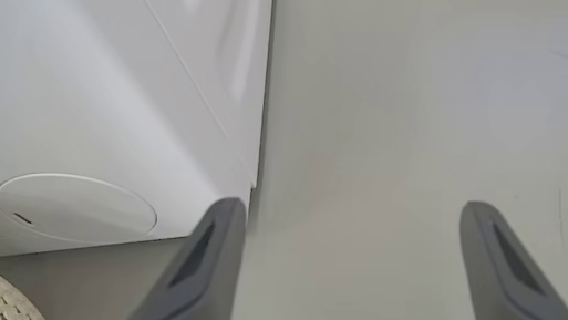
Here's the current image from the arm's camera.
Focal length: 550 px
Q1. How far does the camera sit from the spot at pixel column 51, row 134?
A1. 32.6 cm

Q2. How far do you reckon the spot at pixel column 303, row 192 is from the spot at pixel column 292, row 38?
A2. 18.2 cm

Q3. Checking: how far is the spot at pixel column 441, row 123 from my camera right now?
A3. 44.5 cm

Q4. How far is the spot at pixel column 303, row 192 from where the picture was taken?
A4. 45.2 cm

